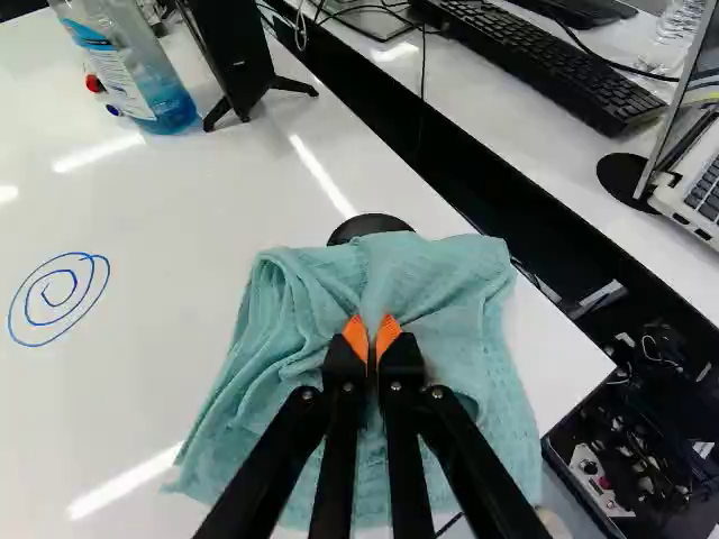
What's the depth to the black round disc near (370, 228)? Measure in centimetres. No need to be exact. 26
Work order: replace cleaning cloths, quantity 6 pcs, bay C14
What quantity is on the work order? 6 pcs
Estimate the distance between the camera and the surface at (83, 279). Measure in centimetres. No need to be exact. 24
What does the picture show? A gripper with orange tips holds a teal cloth over a white table, with a bottle of blue liquid, a spiral drawn in blue and computer equipment around it.
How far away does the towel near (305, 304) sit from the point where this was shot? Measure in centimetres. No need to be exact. 20
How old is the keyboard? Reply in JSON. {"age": null, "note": "can't tell from the photo"}
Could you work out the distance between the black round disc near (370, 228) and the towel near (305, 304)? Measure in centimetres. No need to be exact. 10
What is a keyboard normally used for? It is used for typing text and commands into a computer.
